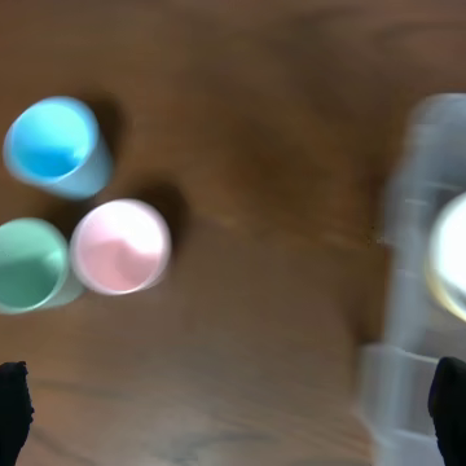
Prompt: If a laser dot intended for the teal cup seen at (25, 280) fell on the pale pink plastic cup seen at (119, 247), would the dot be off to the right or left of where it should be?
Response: right

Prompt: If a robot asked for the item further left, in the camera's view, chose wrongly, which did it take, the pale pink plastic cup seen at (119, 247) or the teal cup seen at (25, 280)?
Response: the pale pink plastic cup

